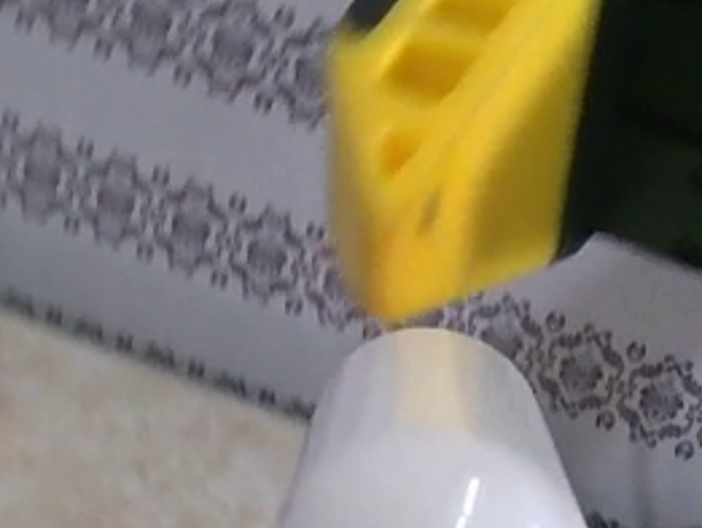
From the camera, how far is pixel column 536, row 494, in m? 0.063
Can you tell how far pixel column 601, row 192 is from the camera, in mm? 196
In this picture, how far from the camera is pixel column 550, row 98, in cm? 15.6
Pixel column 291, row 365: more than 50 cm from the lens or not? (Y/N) Y
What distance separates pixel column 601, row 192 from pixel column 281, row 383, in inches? 24.3
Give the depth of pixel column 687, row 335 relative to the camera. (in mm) 713
